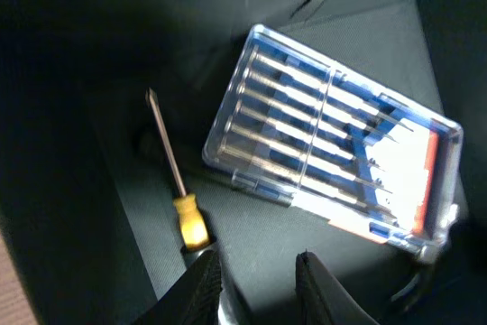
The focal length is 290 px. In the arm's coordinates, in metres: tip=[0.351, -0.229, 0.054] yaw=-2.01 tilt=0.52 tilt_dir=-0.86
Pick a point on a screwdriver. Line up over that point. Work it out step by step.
Screwdriver: pixel (193, 228)
Where the gripper would land: (232, 228)
Gap right in the image ≈ -0.020 m
Gap up in the image ≈ 0.004 m
Image right, in the arm's axes = (cos(yaw), sin(yaw)) = (cos(-2.01), sin(-2.01)) = (-0.425, -0.905)
Image up, in the arm's axes = (-sin(yaw), cos(yaw)) = (0.905, -0.425)
Move = gap right · image right + gap up · image up = -0.020 · (-0.425, -0.905) + 0.004 · (0.905, -0.425) = (0.012, 0.016) m
Target = tip + move = (0.351, -0.229) + (0.012, 0.016) = (0.363, -0.213) m
Length of the move = √(0.012² + 0.016²) = 0.02000 m
Lined up to begin with (within 0.02 m)? 0.02000 ≥ 0.02, so no
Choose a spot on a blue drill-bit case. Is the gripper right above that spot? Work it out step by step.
Blue drill-bit case: pixel (324, 143)
Where the gripper would land: (232, 228)
Gap right in the image ≈ 0.042 m
Gap up in the image ≈ 0.045 m
Image right, in the arm's axes = (cos(yaw), sin(yaw)) = (cos(-2.01), sin(-2.01)) = (-0.425, -0.905)
Image up, in the arm's axes = (-sin(yaw), cos(yaw)) = (0.905, -0.425)
Move = gap right · image right + gap up · image up = 0.042 · (-0.425, -0.905) + 0.045 · (0.905, -0.425) = (0.023, -0.057) m
Target = tip + move = (0.351, -0.229) + (0.023, -0.057) = (0.374, -0.286) m
Length of the move = √(0.023² + (-0.057)²) = 0.061 m
Lined up (within 0.02 m)? 0.061 ≥ 0.02, so no
